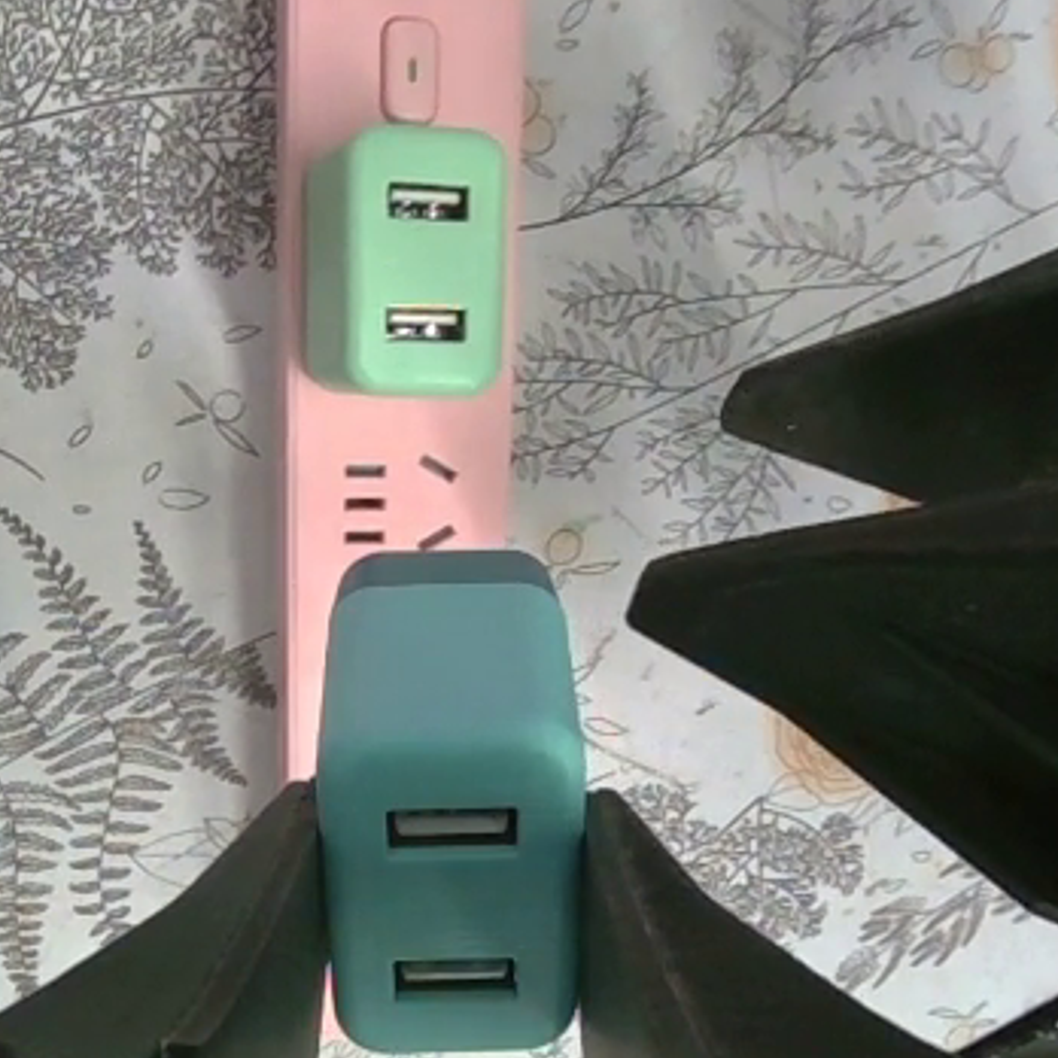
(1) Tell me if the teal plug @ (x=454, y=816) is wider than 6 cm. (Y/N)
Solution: N
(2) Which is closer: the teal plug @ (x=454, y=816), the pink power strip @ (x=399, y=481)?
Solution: The teal plug
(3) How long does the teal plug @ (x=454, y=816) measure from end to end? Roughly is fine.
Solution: 5 cm
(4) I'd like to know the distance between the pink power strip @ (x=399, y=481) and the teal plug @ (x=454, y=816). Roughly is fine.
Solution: 14 cm
